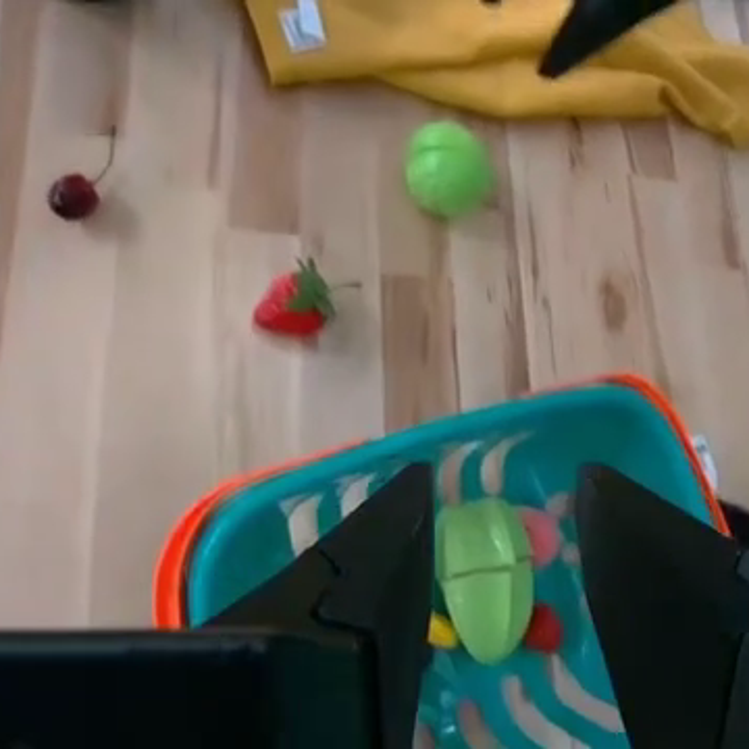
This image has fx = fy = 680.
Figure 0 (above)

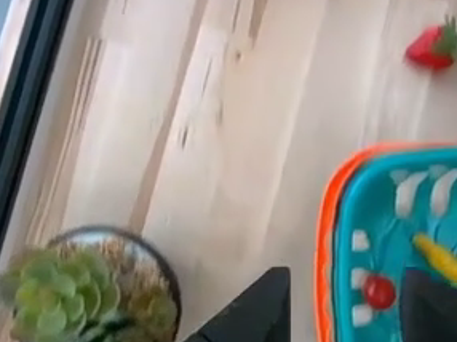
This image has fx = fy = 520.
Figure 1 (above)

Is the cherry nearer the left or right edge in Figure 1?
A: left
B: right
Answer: B
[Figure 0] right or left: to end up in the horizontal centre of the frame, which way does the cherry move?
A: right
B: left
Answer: A
